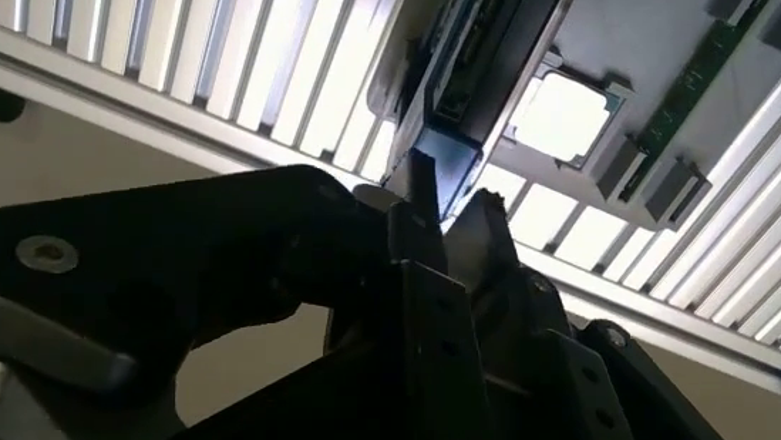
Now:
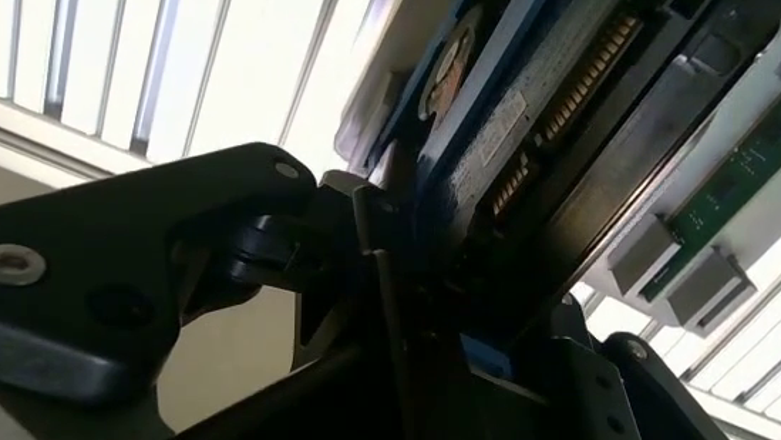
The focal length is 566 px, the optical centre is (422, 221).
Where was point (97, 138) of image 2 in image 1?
[166, 95]
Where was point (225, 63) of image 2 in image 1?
[273, 30]
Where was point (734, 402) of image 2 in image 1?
[686, 310]
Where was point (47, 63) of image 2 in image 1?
[130, 33]
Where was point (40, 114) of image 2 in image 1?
[121, 76]
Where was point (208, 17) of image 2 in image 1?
out of view
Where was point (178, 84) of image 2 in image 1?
[235, 48]
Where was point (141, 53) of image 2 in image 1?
[206, 23]
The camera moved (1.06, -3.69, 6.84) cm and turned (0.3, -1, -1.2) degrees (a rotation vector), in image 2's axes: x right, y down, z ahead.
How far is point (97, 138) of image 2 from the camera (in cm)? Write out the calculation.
Same point in image 1: (166, 95)
Lens distortion: small
Corrected for the turn = (166, 95) rotated by (-0.3, 1, 1.2) degrees = (181, 94)
Parallax in x = 181 - 97 = 84 px
Pixels from centre = 181 - 422 = -241 px
Depth = (focal length × move right - pixels from centre × move ahead) / parallax = (566 × 1.06 - (-241) × 6.84) / 84 = (599.96 - (-1648.44)) / 84 = 2248.4 / 84 = 26.8 cm
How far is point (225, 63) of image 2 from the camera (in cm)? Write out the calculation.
Same point in image 1: (273, 30)
Lens distortion: small
Corrected for the turn = (273, 30) rotated by (-0.3, 1, 1.2) degrees = (288, 31)
Parallax in x = 288 - 225 = 63 px
Pixels from centre = 288 - 422 = -134 px
Depth = (focal length × move right - pixels from centre × move ahead) / parallax = (566 × 1.06 - (-134) × 6.84) / 63 = (599.96 - (-916.56)) / 63 = 1516.52 / 63 = 24.1 cm
